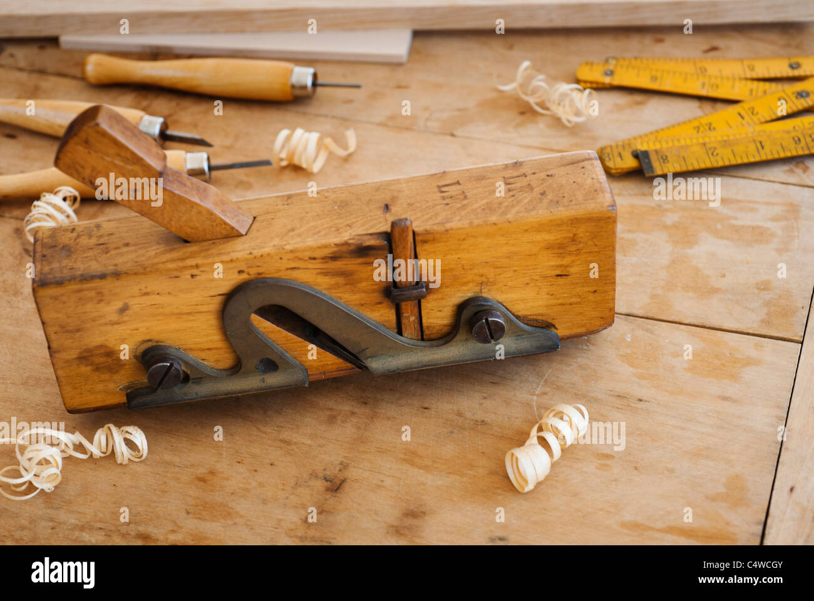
<question>How far does the wooden handled chisel at 210,76 extend at its longest? Give it in inches. Roughly is fine.</question>
<answer>Around 6 in</answer>
<question>Is the wooden hand plane at 326,283 farther from the camera than the wooden handled chisel at 210,76, or is it the other way around?</question>
<answer>The wooden handled chisel</answer>
<question>Depth to the white wood shaving at 552,95, please. Give it in inches. Roughly is fine.</question>
<answer>Around 24 in</answer>
<question>how long the wooden hand plane at 326,283 in real life
Give it in inches. Roughly is fine.</question>
<answer>Around 9 in</answer>
